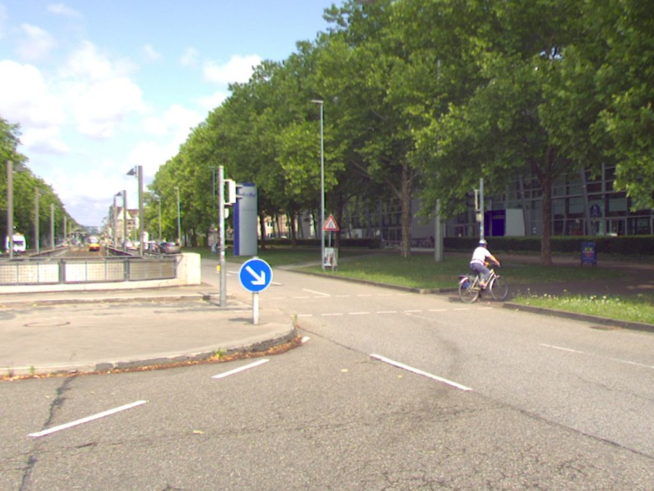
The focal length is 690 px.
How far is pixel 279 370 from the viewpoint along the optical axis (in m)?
9.51

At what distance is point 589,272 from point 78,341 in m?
25.8

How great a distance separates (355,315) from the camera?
18023 millimetres

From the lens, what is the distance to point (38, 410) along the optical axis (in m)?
7.80

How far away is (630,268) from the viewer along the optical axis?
111ft

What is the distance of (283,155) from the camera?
54.3m

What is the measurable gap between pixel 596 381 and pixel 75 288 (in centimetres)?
1535

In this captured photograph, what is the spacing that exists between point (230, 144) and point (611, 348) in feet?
227

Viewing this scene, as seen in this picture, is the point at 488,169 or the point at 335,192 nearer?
the point at 488,169

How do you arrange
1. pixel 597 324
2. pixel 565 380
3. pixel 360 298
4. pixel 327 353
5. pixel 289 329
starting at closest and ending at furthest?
pixel 565 380 < pixel 327 353 < pixel 289 329 < pixel 597 324 < pixel 360 298

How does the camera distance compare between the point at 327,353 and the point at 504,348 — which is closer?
the point at 327,353

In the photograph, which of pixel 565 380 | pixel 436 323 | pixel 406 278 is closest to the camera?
pixel 565 380

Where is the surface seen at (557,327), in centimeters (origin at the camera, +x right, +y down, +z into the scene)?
(540, 188, 1573)

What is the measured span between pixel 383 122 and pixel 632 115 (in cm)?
2178

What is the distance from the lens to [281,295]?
24268 mm

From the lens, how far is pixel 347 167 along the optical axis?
37.9 metres

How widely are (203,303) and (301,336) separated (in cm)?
716

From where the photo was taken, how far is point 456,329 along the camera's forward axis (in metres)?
15.3

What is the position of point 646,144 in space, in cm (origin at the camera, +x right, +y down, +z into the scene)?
(841, -260, 1740)

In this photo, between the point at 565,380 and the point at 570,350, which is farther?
the point at 570,350

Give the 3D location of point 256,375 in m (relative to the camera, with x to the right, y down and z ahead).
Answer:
(-0.88, 1.64, 9.18)

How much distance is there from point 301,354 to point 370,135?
2911cm

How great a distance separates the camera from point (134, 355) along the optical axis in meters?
10.6
